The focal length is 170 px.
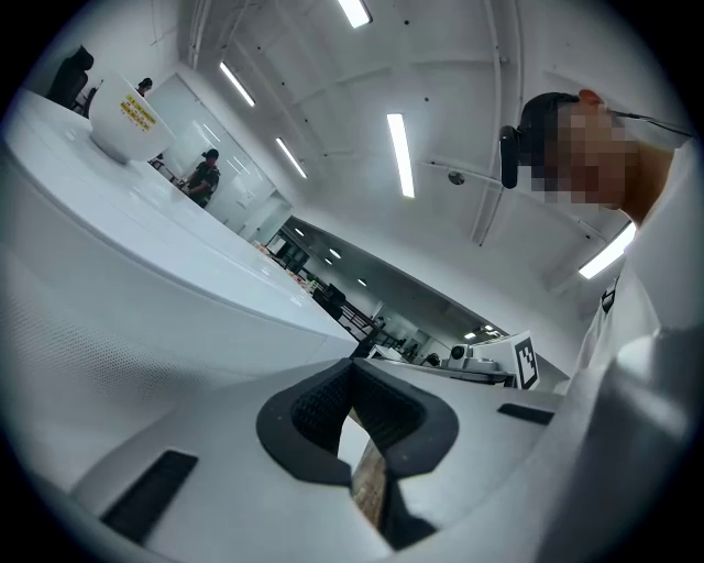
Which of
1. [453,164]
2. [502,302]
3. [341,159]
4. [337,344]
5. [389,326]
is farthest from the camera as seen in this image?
[389,326]

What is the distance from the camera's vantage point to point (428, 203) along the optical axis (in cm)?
293.5

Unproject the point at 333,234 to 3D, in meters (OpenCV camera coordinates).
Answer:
(-0.417, -1.144, 4.214)

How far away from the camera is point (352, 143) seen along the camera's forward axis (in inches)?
113.86

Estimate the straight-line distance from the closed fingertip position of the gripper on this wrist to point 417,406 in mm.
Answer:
56

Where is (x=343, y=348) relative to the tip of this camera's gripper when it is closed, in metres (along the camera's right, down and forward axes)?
(-0.016, 0.041, 0.105)

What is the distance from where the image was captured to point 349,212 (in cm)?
418.2

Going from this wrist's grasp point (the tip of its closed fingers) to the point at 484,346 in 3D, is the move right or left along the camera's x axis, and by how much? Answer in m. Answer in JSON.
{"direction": "right", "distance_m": 0.144}

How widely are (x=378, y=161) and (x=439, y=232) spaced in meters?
1.869

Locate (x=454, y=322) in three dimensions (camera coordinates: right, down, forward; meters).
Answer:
(2.639, 1.111, 3.712)

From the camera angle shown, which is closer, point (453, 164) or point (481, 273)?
point (453, 164)

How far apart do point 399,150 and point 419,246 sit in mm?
1949

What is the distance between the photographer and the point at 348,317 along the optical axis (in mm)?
3825

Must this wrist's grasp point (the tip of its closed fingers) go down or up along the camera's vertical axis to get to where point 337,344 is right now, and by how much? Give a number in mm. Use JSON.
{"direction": "down", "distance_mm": 29}

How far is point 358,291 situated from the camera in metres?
4.611

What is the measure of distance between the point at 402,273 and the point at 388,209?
62.12 inches

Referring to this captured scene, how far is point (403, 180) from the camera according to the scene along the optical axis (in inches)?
82.12

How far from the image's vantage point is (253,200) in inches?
167.12

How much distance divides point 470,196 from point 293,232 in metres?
4.824

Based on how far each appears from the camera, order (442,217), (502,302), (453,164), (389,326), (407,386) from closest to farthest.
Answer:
(407,386), (453,164), (502,302), (442,217), (389,326)

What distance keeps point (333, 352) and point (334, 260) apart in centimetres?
494.1

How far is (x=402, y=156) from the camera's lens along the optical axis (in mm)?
1740

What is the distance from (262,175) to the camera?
402.9 cm

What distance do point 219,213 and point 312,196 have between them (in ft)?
9.328

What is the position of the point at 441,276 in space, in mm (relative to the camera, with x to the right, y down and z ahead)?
(1717, -41, 2884)

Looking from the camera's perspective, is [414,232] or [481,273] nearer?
[481,273]

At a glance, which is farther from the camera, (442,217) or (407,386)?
(442,217)
